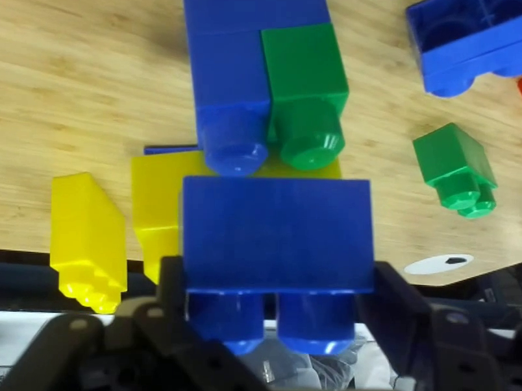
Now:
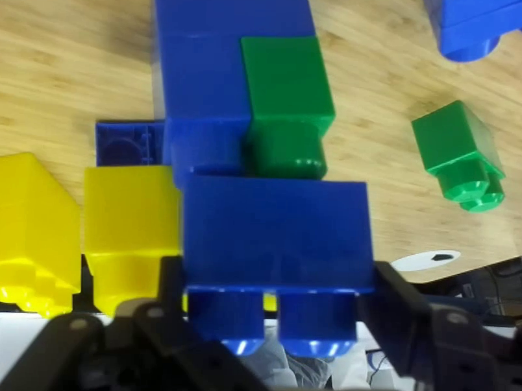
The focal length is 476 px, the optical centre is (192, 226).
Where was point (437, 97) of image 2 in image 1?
[433, 121]
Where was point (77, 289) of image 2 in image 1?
[124, 288]
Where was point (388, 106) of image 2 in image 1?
[390, 128]
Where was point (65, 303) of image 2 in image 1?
[116, 299]
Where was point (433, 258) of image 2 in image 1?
[447, 261]
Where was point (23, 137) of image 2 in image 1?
[83, 160]
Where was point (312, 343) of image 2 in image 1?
moved
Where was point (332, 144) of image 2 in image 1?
[343, 161]
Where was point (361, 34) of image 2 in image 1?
[363, 74]
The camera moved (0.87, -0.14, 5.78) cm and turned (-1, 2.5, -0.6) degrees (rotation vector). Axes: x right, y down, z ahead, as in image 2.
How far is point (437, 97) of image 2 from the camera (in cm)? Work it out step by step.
Match in image 1: (433, 121)
Lens distortion: small
Corrected for the turn = (433, 121) rotated by (1, -2.5, 0.6) degrees = (409, 117)
Shift in x = 409 - 437 = -28 px
Pixels from centre = 409 - 192 = 217 px
Depth = (focal length * move right - pixels from centre * move ahead) / shift = (476 * 0.87 - 217 * 5.78) / (-28) = (414.12 - 1254.26) / (-28) = -840.14 / (-28) = 30.0 cm
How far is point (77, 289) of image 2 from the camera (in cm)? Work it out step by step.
Match in image 1: (124, 288)
Lens distortion: small
Corrected for the turn = (124, 288) rotated by (1, -2.5, 0.6) degrees = (102, 279)
Shift in x = 102 - 77 = 25 px
Pixels from centre = 102 - 192 = -90 px
Depth = (focal length * move right - pixels from centre * move ahead) / shift = (476 * 0.87 - (-90) * 5.78) / 25 = (414.12 - (-520.2)) / 25 = 934.32 / 25 = 37.4 cm
